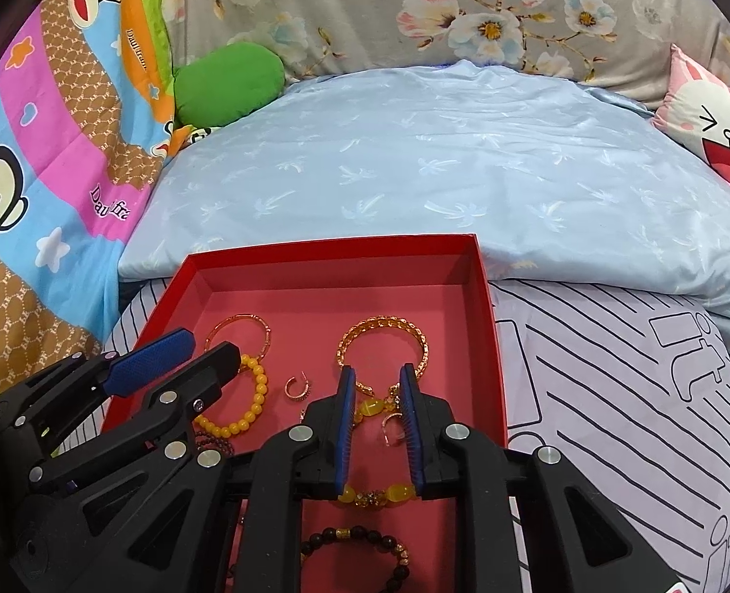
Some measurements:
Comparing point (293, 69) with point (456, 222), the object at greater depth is point (293, 69).
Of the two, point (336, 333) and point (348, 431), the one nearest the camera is point (348, 431).
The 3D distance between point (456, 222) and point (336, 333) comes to 12 centimeters.
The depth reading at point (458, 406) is 16 centimeters.
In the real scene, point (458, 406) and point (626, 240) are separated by 21 centimeters, point to point.
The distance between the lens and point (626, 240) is 18 centimeters.
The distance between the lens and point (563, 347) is 17 centimeters.
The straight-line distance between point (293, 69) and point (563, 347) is 101 centimeters.
